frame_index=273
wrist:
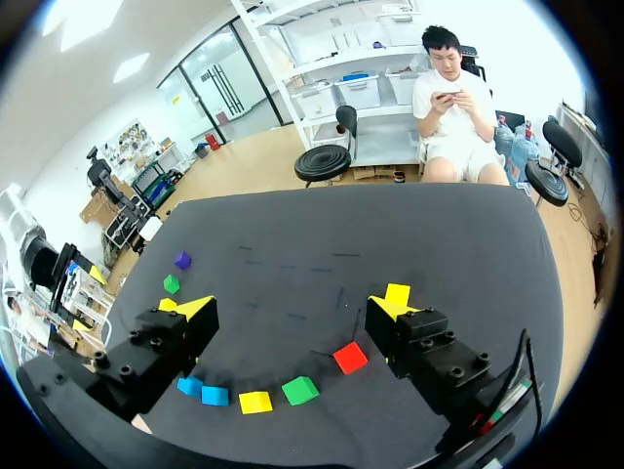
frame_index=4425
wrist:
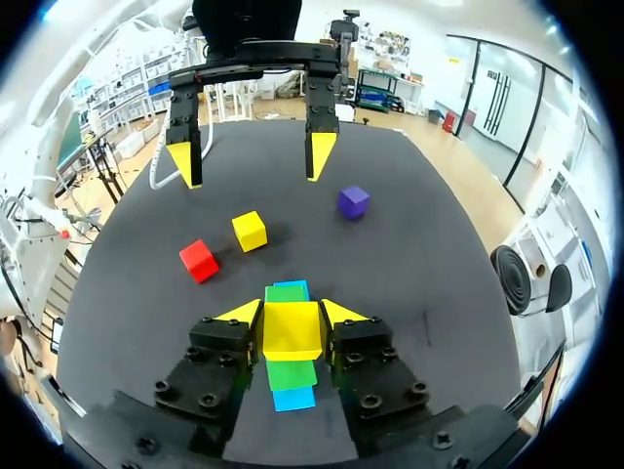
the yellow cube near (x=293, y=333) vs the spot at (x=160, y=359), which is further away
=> the spot at (x=160, y=359)
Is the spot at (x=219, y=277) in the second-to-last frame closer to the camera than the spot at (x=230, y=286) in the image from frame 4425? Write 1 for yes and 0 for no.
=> 0
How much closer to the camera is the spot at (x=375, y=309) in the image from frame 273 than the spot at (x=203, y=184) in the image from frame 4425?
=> 9.0 inches
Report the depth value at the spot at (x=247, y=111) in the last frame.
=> about 101.1 inches
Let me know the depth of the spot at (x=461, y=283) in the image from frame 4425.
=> about 8.2 inches
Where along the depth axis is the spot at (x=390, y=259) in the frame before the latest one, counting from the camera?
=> about 11.4 inches
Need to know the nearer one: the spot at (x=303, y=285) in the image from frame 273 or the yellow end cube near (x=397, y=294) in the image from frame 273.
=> the yellow end cube near (x=397, y=294) in the image from frame 273
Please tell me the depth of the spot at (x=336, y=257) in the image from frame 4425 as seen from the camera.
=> about 9.3 inches
